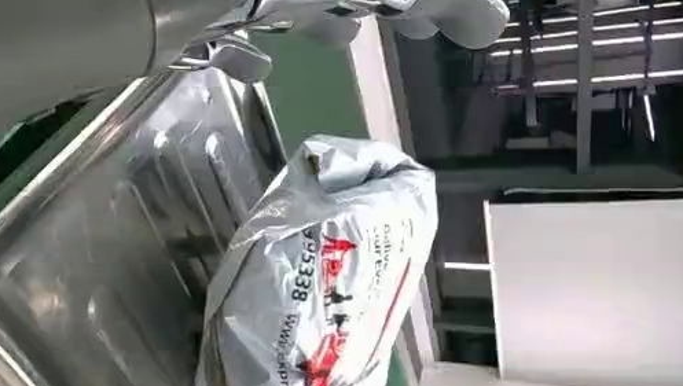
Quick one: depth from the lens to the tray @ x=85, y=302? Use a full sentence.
The distance from the camera to the tray @ x=85, y=302 comes out to 0.22 metres.
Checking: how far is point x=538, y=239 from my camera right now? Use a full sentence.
From the lens, point x=538, y=239 is about 2.51 metres away.
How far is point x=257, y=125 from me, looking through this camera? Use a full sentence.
The estimated depth of point x=257, y=125 from the camera is 0.37 metres.
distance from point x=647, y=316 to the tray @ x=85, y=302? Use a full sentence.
The distance of point x=647, y=316 from the tray @ x=85, y=302 is about 2.65 metres.
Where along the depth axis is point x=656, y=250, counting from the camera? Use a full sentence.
Along the camera's viewing axis, point x=656, y=250 is 2.37 metres out.
